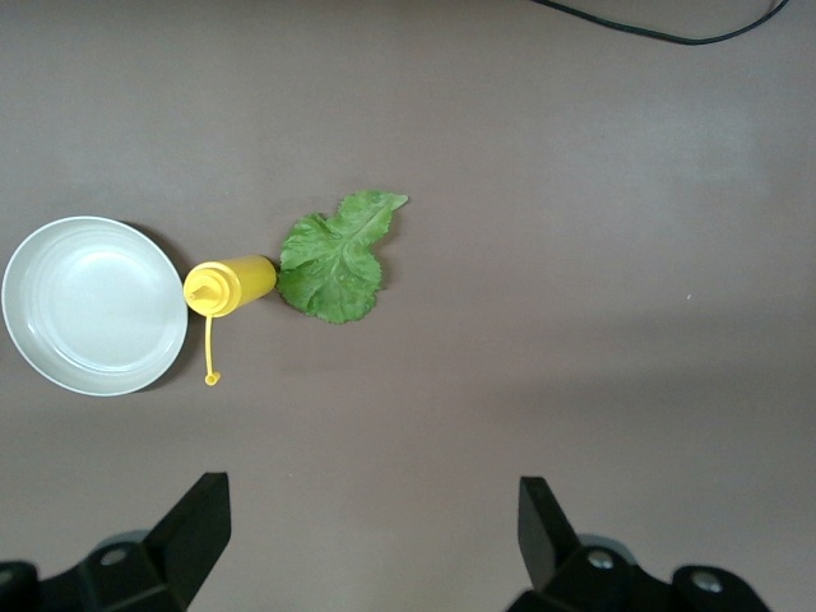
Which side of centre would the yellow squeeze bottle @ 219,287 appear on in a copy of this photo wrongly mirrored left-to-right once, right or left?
right
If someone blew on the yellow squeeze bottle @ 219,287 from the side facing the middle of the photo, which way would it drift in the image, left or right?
left
